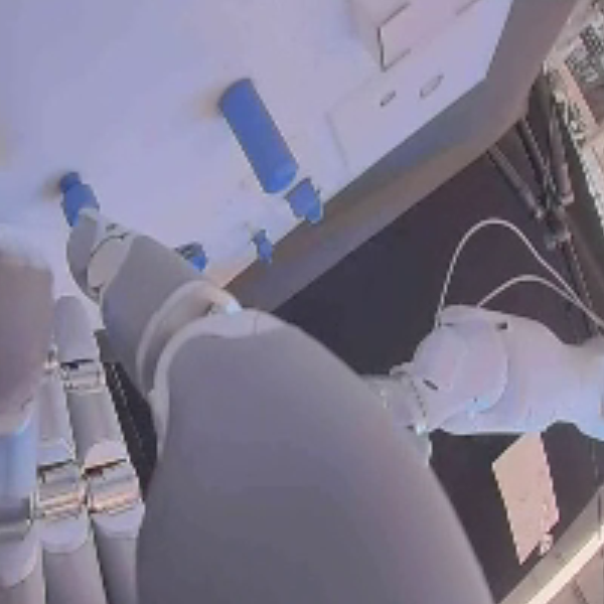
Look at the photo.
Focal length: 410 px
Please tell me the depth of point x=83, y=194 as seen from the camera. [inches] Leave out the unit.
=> 5.4
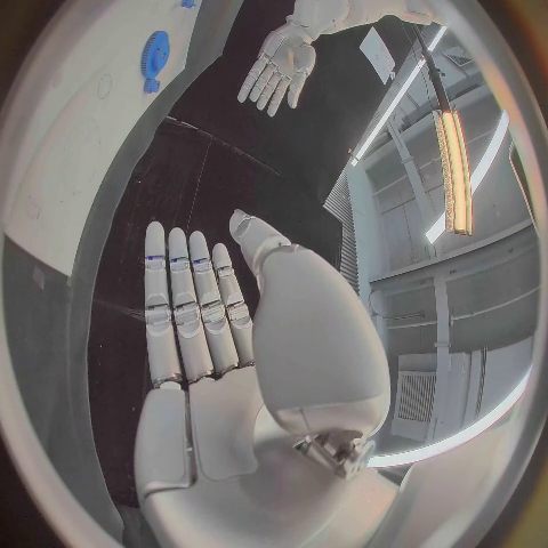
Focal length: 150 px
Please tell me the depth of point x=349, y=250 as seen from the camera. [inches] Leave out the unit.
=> 62.1
